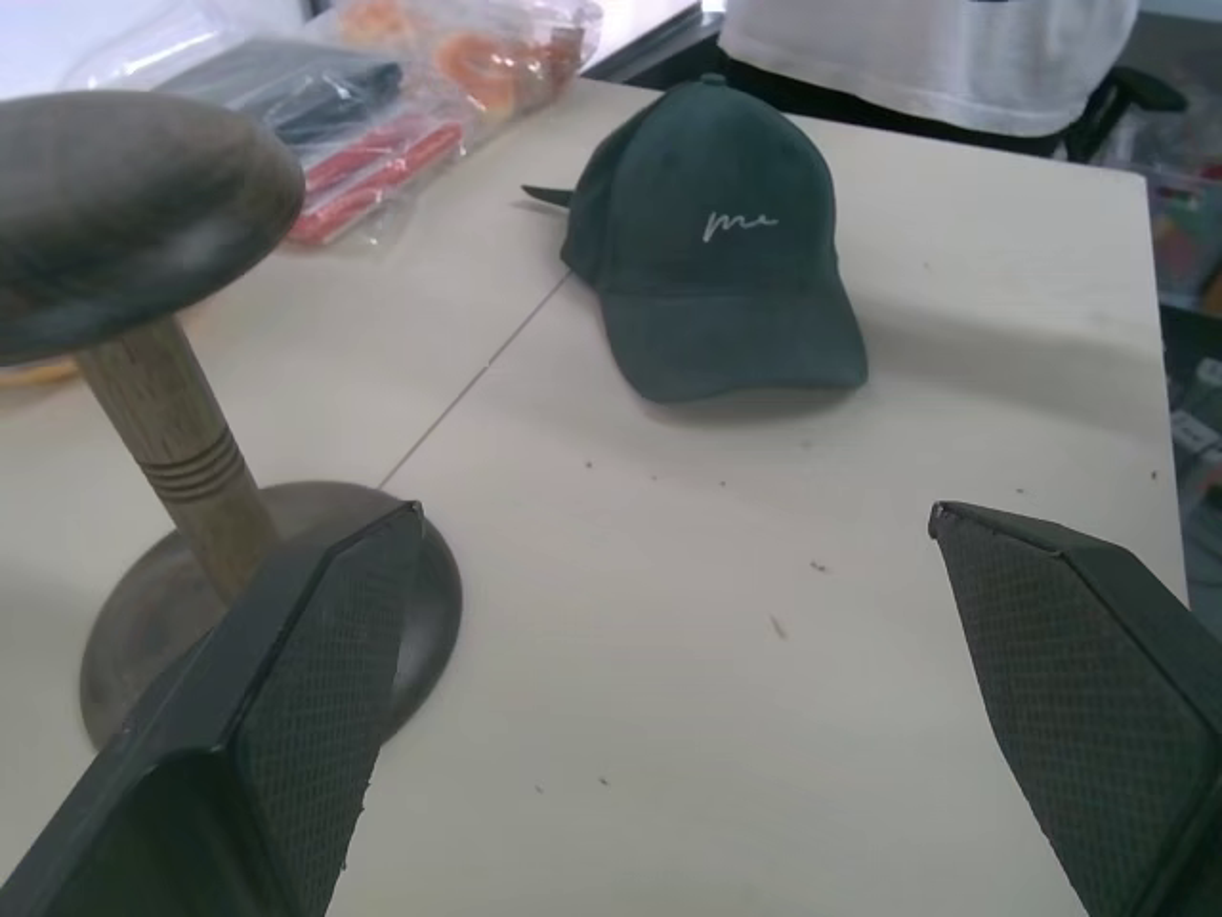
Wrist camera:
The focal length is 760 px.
Estimate the distance from the camera to the dark green cap. Report lengths in inches.
Answer: ~17.4 inches.
narrower than 3 inches, the dark green cap?
Answer: No.
how far apart the white shirt seen at (1012, 67) and the dark green cap seen at (701, 209)
Report lengths in inches.
Answer: ~19.4 inches.
